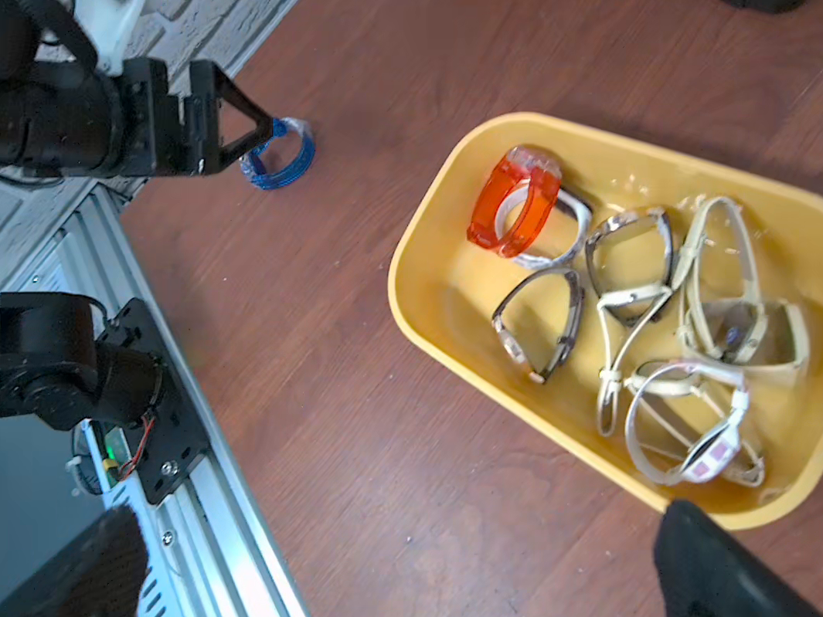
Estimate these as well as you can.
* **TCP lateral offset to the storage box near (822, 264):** 21.7cm to the right
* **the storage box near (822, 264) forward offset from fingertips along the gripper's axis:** 17.8cm
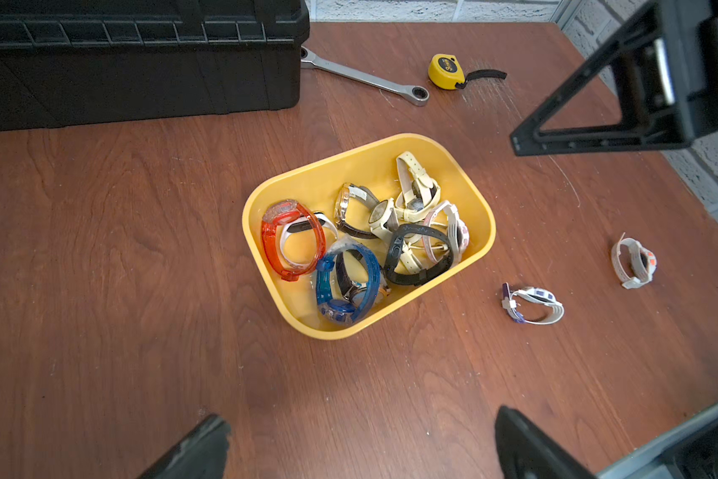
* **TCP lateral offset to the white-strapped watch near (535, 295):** 19.9cm to the right
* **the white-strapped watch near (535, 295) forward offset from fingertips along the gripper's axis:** 21.5cm
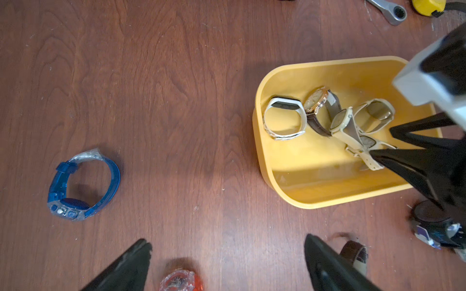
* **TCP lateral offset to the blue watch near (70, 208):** 18.0cm to the left
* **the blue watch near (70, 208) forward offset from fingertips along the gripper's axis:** 7.2cm
